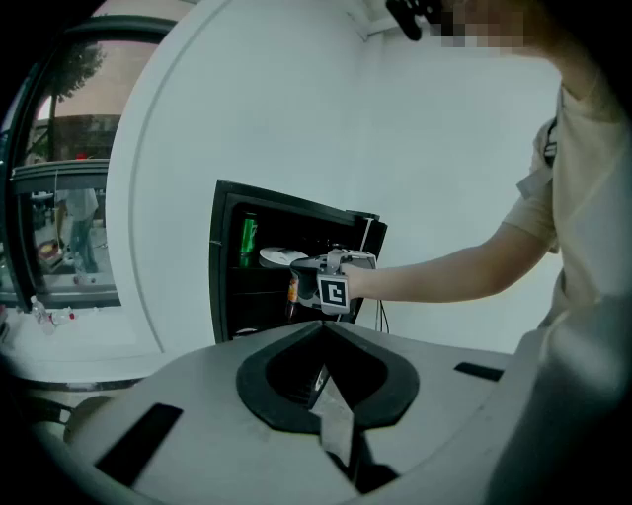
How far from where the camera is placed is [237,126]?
15.76 inches

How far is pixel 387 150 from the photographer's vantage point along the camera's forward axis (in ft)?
2.14

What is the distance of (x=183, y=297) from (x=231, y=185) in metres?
0.55

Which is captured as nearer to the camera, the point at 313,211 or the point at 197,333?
the point at 313,211

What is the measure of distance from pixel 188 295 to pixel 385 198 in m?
0.99

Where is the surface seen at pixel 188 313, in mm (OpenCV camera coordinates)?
(-547, 262, 489)

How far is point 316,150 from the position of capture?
0.64 m

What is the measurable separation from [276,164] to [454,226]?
0.80 meters

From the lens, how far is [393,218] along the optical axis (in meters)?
0.67

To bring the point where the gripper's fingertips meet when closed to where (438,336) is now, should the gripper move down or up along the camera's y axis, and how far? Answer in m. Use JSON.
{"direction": "down", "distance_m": 0.347}

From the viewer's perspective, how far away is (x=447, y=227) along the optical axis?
0.52 meters

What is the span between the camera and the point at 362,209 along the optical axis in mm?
773

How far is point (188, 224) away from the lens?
1.360 ft

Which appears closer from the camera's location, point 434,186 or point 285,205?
point 285,205

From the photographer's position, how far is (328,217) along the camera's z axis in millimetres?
343

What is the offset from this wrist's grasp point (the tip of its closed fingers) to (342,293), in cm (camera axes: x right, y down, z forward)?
(3.1, 1.1, 11.3)

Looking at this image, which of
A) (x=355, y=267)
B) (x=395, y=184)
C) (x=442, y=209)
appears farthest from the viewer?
(x=395, y=184)

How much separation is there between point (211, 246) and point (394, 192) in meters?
0.77

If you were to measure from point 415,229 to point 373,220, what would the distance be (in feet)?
1.27

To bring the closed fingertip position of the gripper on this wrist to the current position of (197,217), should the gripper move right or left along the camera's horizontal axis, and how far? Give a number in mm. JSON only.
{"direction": "left", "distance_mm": 421}

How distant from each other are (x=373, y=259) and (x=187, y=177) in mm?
604

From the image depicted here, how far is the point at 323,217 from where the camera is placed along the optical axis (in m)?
0.34

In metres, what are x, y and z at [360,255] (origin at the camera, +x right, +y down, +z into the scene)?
(0.089, 0.009, 0.297)

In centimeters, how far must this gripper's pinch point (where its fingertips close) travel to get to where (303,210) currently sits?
24.1

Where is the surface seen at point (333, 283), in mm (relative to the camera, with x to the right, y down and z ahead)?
(25, 50, 228)

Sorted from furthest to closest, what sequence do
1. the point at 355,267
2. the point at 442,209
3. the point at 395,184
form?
the point at 395,184, the point at 442,209, the point at 355,267

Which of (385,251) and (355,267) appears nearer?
(355,267)
